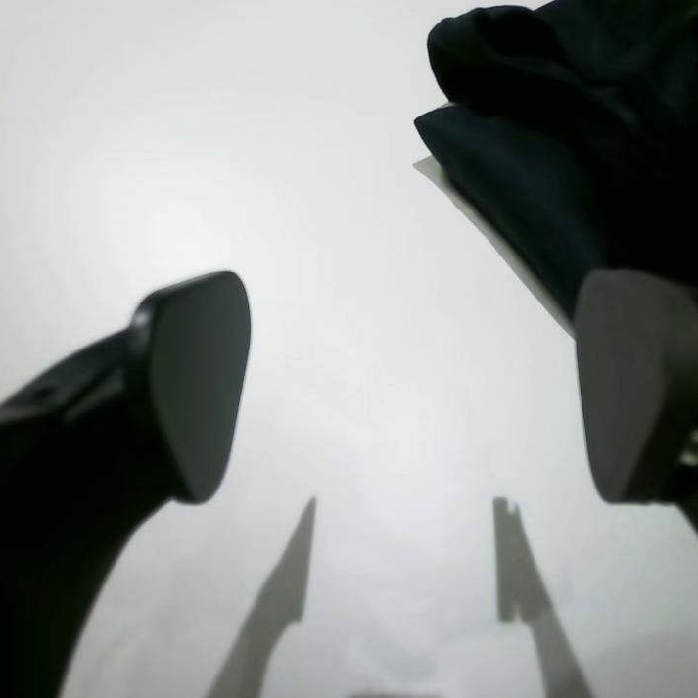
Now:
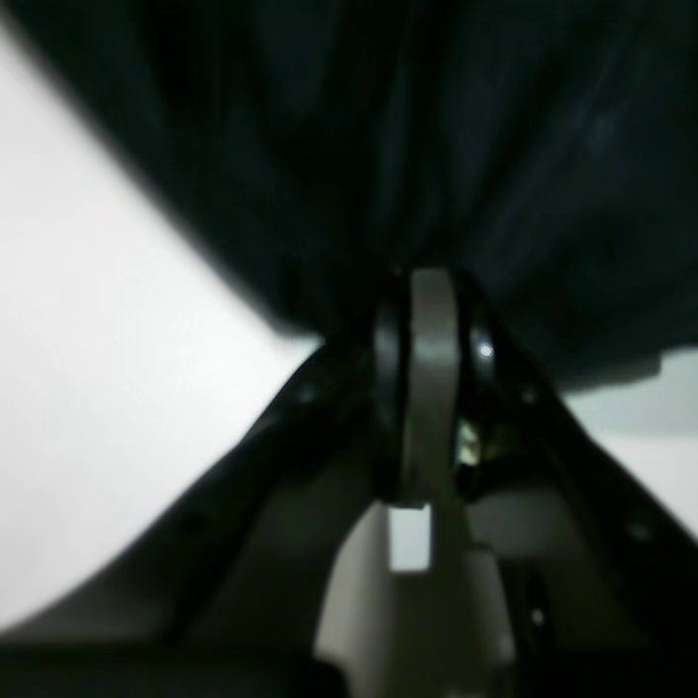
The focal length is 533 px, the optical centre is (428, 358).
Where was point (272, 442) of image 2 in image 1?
on the gripper
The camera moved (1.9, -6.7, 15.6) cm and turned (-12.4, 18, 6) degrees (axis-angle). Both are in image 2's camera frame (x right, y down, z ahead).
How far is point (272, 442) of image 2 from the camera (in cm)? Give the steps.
Match in image 1: it moves with the camera, so can't triangulate
Estimated depth ≈ 7.2 cm
